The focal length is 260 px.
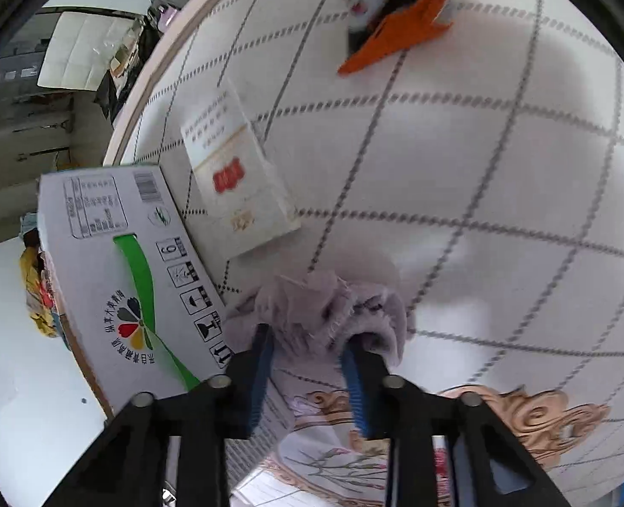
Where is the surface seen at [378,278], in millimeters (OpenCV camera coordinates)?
(36, 13, 137)

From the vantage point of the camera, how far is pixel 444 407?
2.63 inches

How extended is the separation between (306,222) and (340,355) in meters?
0.077

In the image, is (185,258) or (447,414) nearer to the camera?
(447,414)

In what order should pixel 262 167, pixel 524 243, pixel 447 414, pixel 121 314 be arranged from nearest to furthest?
1. pixel 447 414
2. pixel 524 243
3. pixel 121 314
4. pixel 262 167

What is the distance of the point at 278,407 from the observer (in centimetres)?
17.3

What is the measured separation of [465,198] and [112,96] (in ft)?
4.208

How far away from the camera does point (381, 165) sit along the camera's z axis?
122 mm

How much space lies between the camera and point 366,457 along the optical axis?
0.177 meters

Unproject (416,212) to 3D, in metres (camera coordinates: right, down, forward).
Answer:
(0.051, -0.020, 0.120)

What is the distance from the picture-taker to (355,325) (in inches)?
4.05

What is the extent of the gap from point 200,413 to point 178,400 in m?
0.013

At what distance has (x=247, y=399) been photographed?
7.2 cm

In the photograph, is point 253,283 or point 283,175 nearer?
point 283,175

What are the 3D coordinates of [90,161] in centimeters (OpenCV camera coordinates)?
(-249.6, -108.7, 203.4)

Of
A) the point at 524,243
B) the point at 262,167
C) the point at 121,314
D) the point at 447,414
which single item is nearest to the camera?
the point at 447,414

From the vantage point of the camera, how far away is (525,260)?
0.316ft

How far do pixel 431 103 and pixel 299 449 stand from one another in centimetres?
31.0

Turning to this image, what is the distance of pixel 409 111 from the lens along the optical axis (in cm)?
10.7

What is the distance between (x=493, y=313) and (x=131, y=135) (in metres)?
0.363

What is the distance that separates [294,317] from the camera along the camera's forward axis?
0.360 feet

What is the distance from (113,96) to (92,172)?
42.48 inches

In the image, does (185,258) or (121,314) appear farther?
(185,258)
